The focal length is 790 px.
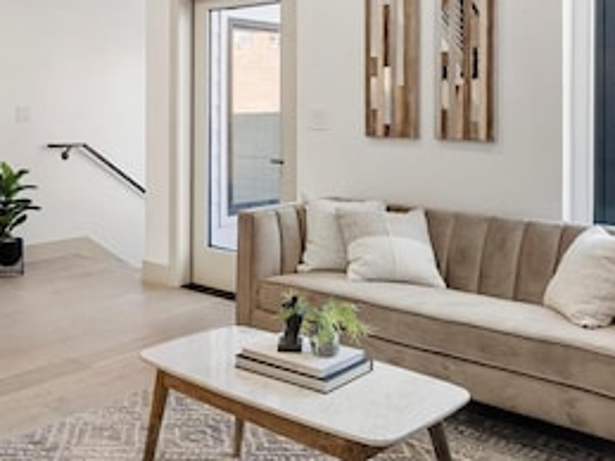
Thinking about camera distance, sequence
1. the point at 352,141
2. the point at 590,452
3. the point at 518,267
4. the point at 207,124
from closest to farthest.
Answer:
the point at 590,452 → the point at 518,267 → the point at 352,141 → the point at 207,124

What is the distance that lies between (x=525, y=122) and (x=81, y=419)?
248 cm

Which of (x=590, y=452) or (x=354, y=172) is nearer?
(x=590, y=452)

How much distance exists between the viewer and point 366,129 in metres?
4.46

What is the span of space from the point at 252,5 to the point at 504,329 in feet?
9.78

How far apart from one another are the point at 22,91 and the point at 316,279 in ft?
11.5

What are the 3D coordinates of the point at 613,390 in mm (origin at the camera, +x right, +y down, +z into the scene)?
(1016, 538, 2812)

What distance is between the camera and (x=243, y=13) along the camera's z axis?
5.23 meters

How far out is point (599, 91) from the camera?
12.9ft

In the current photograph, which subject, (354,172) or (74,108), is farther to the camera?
(74,108)

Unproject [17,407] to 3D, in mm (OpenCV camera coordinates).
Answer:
(-1231, 749, 3238)

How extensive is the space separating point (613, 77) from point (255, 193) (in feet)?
7.94

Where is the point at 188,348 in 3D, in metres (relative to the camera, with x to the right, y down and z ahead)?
(-0.40, 0.38, 2.57)

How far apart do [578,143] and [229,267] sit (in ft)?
7.91

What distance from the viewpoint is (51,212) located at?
20.8 feet

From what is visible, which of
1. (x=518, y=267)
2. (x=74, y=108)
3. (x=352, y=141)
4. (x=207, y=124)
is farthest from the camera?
(x=74, y=108)

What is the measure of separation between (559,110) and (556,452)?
1608 mm

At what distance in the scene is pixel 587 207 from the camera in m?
3.97

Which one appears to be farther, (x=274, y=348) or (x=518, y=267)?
(x=518, y=267)

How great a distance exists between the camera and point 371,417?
2070 millimetres

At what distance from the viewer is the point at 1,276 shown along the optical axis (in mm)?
5723

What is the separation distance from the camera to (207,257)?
5484 mm

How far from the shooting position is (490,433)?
3.25 m
